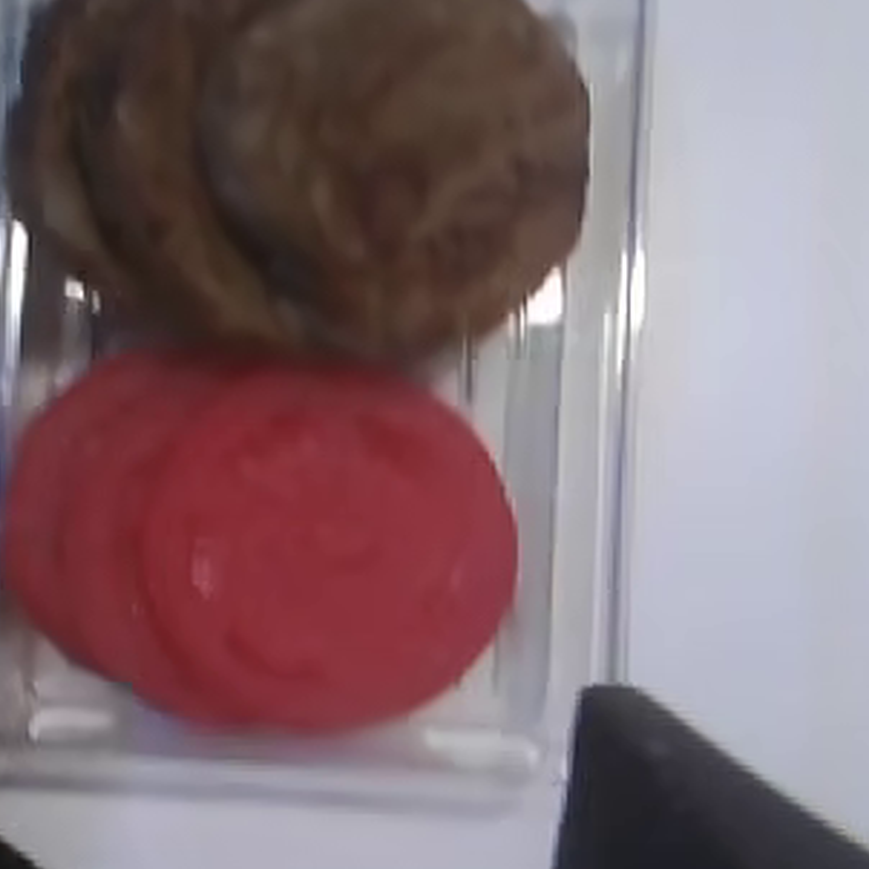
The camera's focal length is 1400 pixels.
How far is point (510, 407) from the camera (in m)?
0.322
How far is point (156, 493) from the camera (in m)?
0.290
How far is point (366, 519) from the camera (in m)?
0.299
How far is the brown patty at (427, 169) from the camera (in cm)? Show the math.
Physical span ≈ 8.0 cm
Opposite edges: (288, 4), (531, 292)
Apparent span = √((531 - 288)² + (292 - 4)²) = 377 px
Distance from the camera = focal length × physical span / apparent span = 1400 × 8.0 / 377 = 29.7 cm
